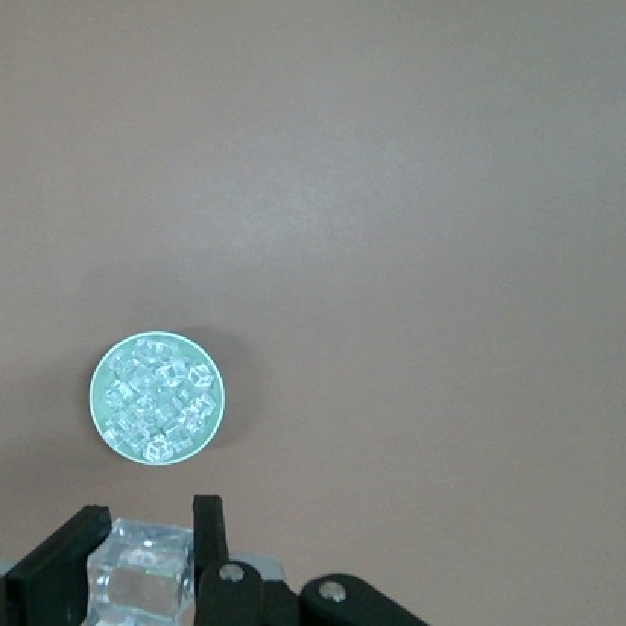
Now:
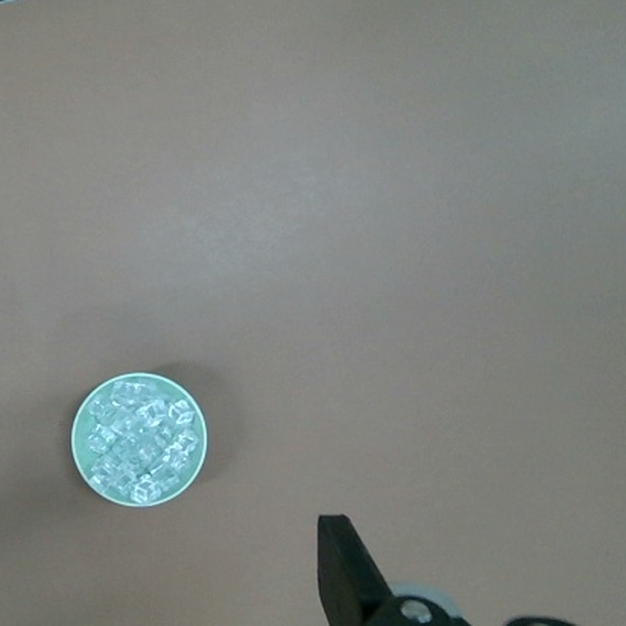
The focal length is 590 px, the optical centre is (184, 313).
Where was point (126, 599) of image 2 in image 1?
hidden
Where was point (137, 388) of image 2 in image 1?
[159, 347]
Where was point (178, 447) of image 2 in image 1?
[194, 410]
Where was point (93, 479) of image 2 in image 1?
[107, 433]
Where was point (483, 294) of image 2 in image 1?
[523, 286]
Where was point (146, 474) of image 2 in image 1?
[160, 434]
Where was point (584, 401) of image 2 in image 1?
[616, 407]
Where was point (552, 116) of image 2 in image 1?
[619, 105]
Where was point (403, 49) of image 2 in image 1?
[467, 23]
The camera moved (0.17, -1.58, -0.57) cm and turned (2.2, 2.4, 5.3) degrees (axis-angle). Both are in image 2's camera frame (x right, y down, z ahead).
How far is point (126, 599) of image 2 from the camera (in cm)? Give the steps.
Match in image 1: hidden, so can't triangulate
Depth by eye ~ 64.0 cm
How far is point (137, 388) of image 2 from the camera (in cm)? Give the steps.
Match in image 1: (159, 347)
Lens distortion: small
Corrected for the turn = (159, 347) rotated by (-2.2, -2.4, -5.3) degrees = (138, 373)
Parallax in y = 373 - 388 = -15 px
Pixels from centre = 373 - 313 = 60 px
Depth = (focal length * move down - pixels from centre * move ahead) / parallax = (590 * (-1.58) - 60 * (-0.57)) / (-15) = (-932.2 - (-34.2)) / (-15) = -898 / (-15) = 59.9 cm
